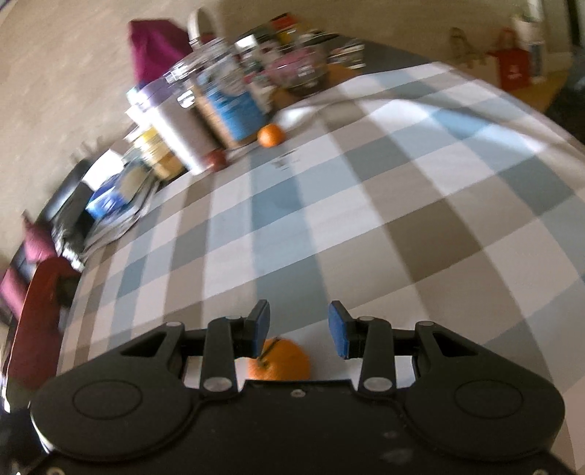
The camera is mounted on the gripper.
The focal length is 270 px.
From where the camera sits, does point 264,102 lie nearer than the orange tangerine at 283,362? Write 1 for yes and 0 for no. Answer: 0
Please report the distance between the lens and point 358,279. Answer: 20.5cm
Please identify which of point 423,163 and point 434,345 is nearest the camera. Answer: point 434,345
